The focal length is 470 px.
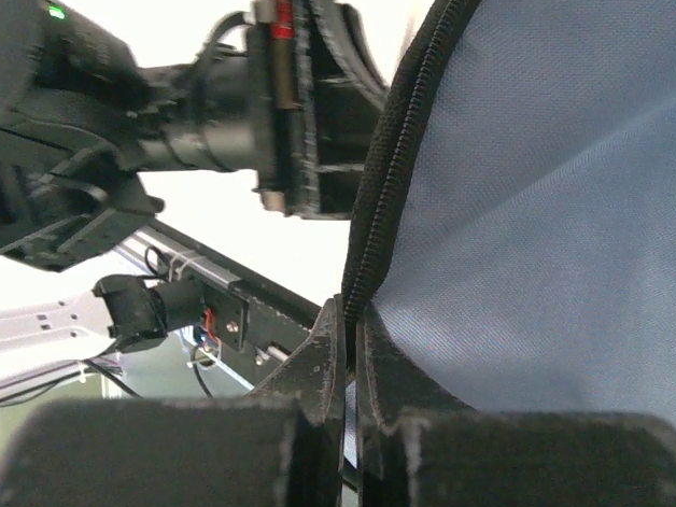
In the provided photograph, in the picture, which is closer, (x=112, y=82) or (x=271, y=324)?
(x=112, y=82)

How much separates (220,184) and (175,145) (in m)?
0.340

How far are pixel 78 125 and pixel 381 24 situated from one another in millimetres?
268

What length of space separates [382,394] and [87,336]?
0.497 metres

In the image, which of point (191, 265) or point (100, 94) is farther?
point (191, 265)

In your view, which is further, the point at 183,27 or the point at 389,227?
the point at 183,27

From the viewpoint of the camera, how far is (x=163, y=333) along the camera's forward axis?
57.2cm

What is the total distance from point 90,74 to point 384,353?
0.180 m

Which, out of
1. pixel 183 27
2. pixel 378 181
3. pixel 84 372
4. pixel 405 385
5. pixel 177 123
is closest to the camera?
pixel 405 385

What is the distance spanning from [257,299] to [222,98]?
0.360 metres

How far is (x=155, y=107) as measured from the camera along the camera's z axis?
23.1cm

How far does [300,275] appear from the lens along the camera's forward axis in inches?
19.80

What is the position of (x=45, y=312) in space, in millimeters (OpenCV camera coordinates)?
(-287, 58, 465)

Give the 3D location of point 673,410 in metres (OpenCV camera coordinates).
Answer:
(0.161, 0.075, 0.214)

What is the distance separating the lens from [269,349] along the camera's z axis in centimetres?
56.0

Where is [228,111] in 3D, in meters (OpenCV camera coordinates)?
(-0.051, -0.067, 0.221)

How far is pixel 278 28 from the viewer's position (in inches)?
7.86

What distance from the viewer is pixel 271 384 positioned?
0.266 feet

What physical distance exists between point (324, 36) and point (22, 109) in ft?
0.402

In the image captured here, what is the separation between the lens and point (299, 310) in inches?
20.39

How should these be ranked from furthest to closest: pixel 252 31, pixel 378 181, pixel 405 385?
1. pixel 252 31
2. pixel 378 181
3. pixel 405 385

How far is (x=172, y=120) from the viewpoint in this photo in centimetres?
23.1

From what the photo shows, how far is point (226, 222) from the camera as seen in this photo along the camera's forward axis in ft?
1.888
